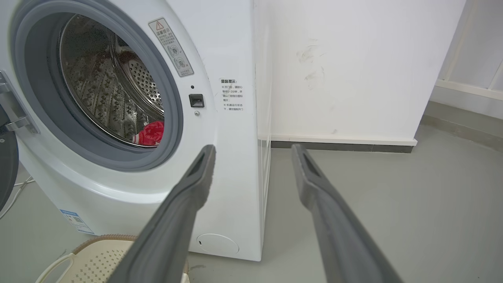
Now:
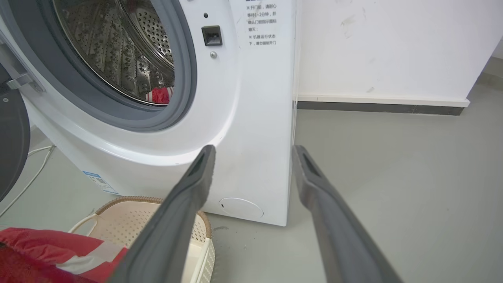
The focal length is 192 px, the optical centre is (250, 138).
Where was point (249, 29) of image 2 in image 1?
[223, 100]
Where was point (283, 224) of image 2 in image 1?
[258, 259]
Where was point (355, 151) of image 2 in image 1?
hidden
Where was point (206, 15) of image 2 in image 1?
[192, 87]
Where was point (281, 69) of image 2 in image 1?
[247, 127]
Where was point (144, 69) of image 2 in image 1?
[131, 111]
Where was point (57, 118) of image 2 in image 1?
[46, 158]
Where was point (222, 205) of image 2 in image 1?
[200, 242]
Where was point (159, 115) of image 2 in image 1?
[147, 157]
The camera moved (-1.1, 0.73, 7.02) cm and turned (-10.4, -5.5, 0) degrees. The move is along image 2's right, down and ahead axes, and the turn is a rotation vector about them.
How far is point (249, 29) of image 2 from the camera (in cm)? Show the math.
In image 1: (223, 100)
Lens distortion: small
With the camera's turn undone = (223, 100) rotated by (10.4, 5.5, 0) degrees = (241, 63)
Disparity in y = 63 − 29 = 34 px
Pixels from centre = 63 − 138 = -75 px
Depth = (focal length × move down − pixels from centre × move ahead) ÷ disparity = (192 × 0.73 − (-75) × 7.02) ÷ 34 = (140.16 − (-526.5)) ÷ 34 = 666.66 ÷ 34 = 19.6 cm
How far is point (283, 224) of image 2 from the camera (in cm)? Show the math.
In image 1: (258, 259)
Lens distortion: small
With the camera's turn undone = (258, 259) rotated by (10.4, 5.5, 0) degrees = (275, 216)
Disparity in x = 275 − 283 = -8 px, too small to triangulate
Depth by eye ≈ 49.5 cm
